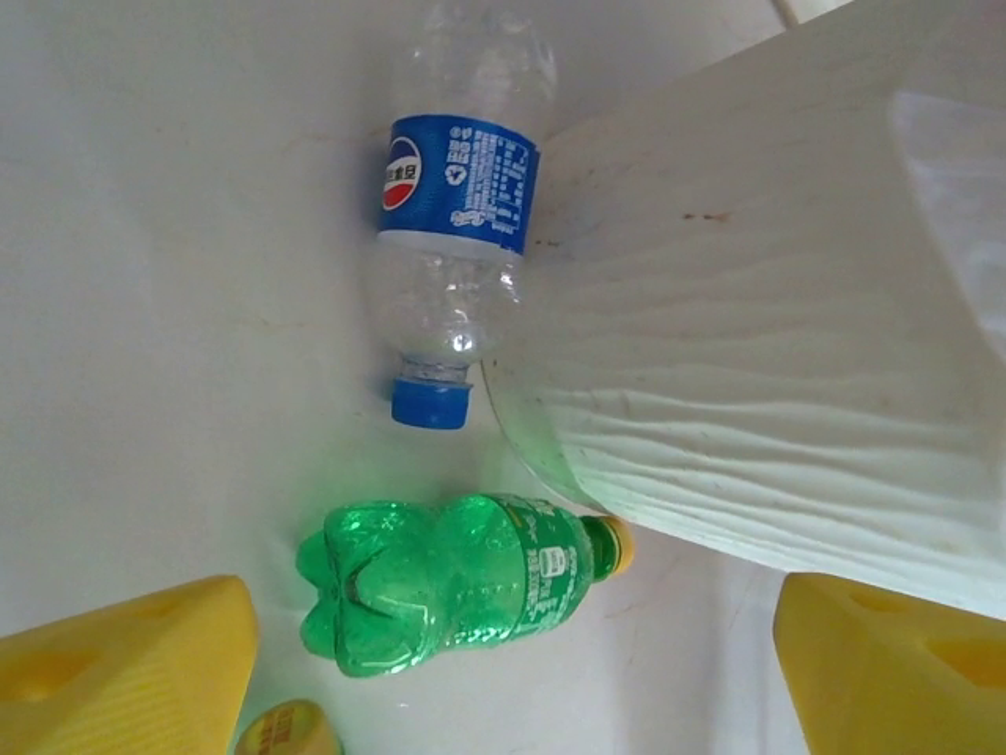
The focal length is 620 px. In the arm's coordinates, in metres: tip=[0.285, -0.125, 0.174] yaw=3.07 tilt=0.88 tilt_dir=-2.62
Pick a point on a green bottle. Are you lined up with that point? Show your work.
Green bottle: pixel (417, 582)
Going straight down, the gripper lands at: (181, 485)
Offset right in the image: about 0.057 m
Offset up in the image: about -0.034 m
Image right, in the arm's axes = (cos(yaw), sin(yaw)) = (cos(3.07), sin(3.07)) = (-0.997, 0.072)
Image up, in the arm's axes = (-sin(yaw), cos(yaw)) = (-0.072, -0.997)
Move = offset right * image right + offset up * image up = 0.057 * (-0.997, 0.072) + (-0.034) * (-0.072, -0.997) = (-0.054, 0.038) m
Goal = tip + move = (0.285, -0.125) + (-0.054, 0.038) = (0.231, -0.087) m
Distance to move = sqrt((-0.054)^2 + 0.038^2) = 0.066 m
Lined up (within 0.02 m)? 0.066 >= 0.02, so no
